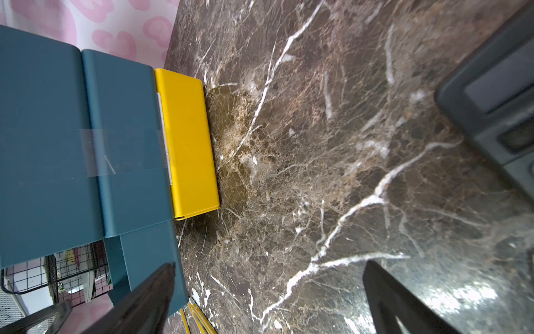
Measure longest side of the yellow lowest drawer at (188, 145). Measure in centimetres. Tell me briefly. Answer: Roughly 20.4 cm at its longest.
Quick one: depth of the dark-teal drawer cabinet at (43, 145) in centimetres? Tell me briefly. Answer: Somewhere near 17.6 cm.
Quick check: width of the yellow lowest drawer at (188, 145) in centimetres? Tell me briefly. Answer: Probably around 6.8 cm.
Could you work out the distance between the yellow lowest drawer at (188, 145) and the dark-teal drawer cabinet at (43, 145) in centimetres? Tell me briefly. Answer: Estimated: 13.9 cm.
